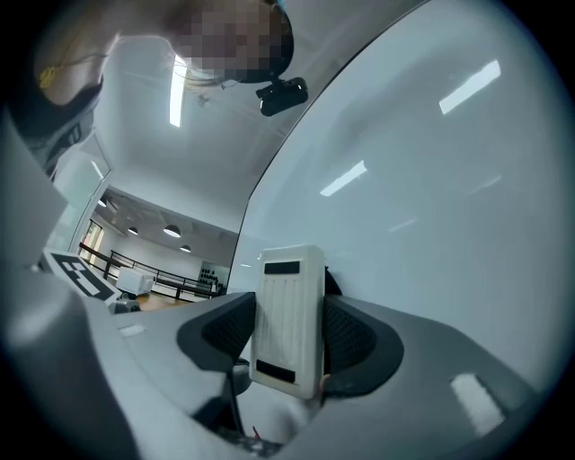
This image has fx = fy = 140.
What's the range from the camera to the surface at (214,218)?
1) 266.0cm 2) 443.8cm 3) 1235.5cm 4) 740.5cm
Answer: 1) 266.0cm
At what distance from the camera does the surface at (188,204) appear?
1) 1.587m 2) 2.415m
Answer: 2) 2.415m
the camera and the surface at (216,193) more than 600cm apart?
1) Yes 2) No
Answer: 2) No
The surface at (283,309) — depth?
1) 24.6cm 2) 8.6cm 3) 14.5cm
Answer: 2) 8.6cm
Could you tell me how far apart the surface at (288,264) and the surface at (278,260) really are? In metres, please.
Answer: 0.008m
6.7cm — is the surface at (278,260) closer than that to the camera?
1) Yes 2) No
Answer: 2) No
